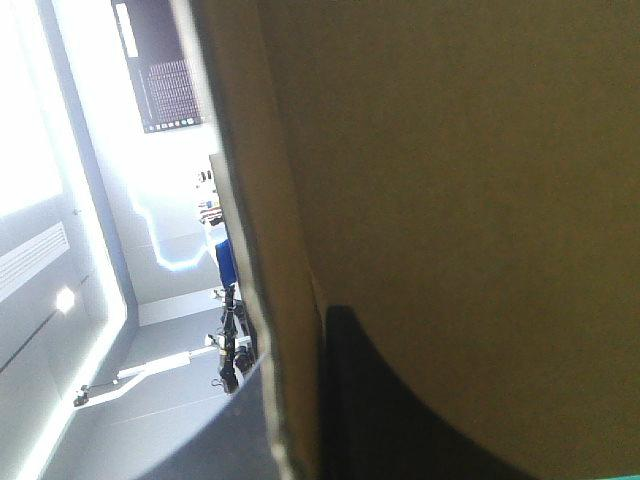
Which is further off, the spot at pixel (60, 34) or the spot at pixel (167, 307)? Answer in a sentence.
That's the spot at pixel (167, 307).

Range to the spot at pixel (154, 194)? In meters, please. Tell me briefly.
Somewhere near 3.51 m.

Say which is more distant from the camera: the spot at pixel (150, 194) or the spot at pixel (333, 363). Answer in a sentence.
The spot at pixel (150, 194) sits farther back.

